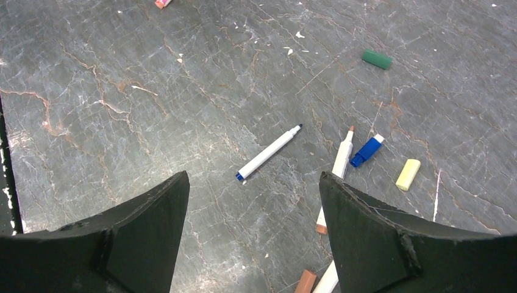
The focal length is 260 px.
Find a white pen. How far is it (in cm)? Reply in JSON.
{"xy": [246, 170], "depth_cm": 26.1}
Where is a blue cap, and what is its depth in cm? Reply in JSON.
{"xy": [363, 155], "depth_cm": 25.7}
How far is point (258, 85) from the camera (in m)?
0.294
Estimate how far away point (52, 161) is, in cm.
28.1
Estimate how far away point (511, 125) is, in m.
0.271
